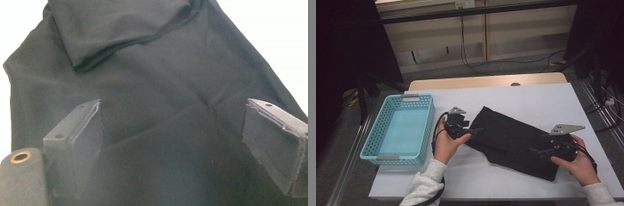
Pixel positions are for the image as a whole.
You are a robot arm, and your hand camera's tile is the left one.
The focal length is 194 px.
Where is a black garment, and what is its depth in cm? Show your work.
Position in the image: (145, 81)
Endpoints: (11, 98), (293, 98)
Size in the image = 293 − 11 = 282 px
Real size ≈ 22.0 cm
Distance = focal length × real size ÷ size in the image = 194 × 22.0 ÷ 282 = 15.1 cm
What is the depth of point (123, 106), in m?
0.155
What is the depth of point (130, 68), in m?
0.175
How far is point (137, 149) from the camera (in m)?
0.134
